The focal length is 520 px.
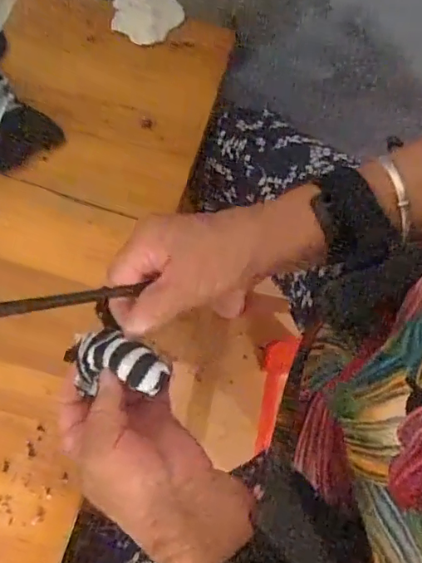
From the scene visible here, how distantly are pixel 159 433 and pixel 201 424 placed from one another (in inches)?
25.81

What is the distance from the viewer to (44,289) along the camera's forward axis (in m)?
0.50

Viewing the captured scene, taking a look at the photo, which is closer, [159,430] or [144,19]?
[159,430]

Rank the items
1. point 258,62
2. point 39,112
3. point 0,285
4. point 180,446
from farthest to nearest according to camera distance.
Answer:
point 258,62 → point 39,112 → point 0,285 → point 180,446

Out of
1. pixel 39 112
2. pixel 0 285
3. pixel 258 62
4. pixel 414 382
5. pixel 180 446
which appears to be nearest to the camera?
pixel 414 382

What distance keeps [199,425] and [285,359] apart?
235 mm

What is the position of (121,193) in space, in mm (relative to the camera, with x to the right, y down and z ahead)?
(-93, -92, 534)

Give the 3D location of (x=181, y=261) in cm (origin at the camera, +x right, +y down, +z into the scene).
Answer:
(-1.8, -1.2, 31.5)

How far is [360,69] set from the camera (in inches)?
23.96

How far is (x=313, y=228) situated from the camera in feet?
1.02

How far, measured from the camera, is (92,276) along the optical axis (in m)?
0.51

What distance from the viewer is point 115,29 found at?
0.58m

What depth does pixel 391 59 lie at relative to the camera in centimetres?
58.4

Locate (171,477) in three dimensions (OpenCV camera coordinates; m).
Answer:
(-0.022, 0.109, 0.292)

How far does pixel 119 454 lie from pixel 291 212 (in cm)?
17.3

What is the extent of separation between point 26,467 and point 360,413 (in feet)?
1.02

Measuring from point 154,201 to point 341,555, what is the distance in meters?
0.37

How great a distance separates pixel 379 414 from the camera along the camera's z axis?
27.2 centimetres

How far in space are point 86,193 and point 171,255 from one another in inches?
9.97

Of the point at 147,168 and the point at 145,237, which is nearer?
the point at 145,237

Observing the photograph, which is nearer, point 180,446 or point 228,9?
point 180,446

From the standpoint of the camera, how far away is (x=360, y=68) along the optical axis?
1.990 ft

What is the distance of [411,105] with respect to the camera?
63.6cm
